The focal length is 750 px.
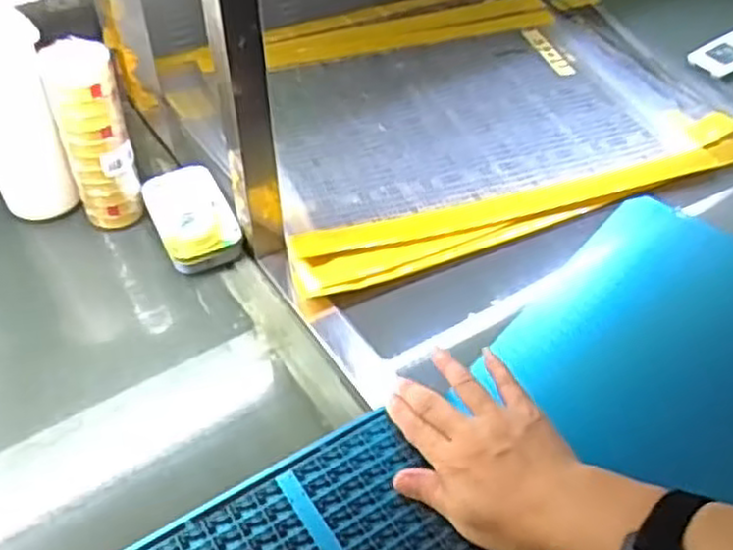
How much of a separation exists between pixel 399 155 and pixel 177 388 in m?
0.320

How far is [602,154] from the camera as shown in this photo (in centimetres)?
73.3

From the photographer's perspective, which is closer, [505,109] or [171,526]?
[171,526]

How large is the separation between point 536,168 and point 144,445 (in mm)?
436

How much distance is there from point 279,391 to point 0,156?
12.35 inches

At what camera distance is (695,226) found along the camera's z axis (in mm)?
703

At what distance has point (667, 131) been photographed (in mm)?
760

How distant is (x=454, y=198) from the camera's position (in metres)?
0.693

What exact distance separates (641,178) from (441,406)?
0.339m

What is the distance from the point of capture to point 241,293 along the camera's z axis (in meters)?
0.622

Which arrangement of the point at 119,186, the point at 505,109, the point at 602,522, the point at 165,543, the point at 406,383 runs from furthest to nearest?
1. the point at 505,109
2. the point at 119,186
3. the point at 406,383
4. the point at 165,543
5. the point at 602,522

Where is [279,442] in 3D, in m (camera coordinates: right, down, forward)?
(-0.061, 0.119, 0.531)

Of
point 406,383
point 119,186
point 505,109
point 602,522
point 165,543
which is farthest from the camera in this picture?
point 505,109

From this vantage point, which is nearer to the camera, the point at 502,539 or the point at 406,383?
the point at 502,539

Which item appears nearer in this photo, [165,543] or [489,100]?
[165,543]

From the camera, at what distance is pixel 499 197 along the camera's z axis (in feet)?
2.254

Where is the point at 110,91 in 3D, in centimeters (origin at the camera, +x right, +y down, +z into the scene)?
(-20.1, -14.4, 59.8)

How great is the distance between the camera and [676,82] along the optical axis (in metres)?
0.826

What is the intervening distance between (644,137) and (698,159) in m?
0.065

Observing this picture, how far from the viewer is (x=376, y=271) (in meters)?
0.640

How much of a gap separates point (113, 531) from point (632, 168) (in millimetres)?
545

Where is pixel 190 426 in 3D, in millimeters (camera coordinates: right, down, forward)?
(-125, 108, 537)

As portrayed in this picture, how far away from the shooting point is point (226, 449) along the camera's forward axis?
0.524 meters
